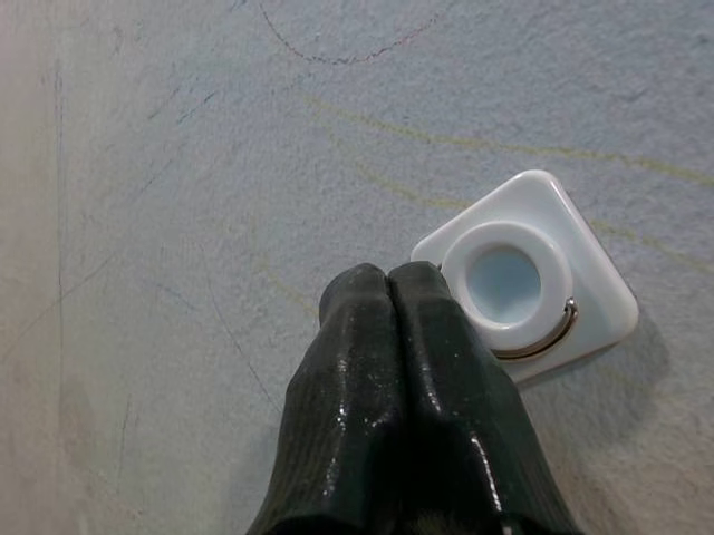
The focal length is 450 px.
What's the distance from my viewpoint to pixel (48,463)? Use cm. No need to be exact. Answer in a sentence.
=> That's 28 cm.
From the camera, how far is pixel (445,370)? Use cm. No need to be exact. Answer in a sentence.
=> The depth is 7 cm.
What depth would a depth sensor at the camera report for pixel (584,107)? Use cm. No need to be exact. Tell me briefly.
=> Estimated at 10 cm.
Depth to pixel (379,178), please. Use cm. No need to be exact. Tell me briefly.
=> Depth: 13 cm.
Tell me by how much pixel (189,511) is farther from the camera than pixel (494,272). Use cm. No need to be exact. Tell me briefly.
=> by 8 cm
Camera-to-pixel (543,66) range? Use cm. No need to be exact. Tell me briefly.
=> Estimated at 10 cm.
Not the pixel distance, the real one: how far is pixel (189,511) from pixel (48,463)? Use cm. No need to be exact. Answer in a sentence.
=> It's about 16 cm.
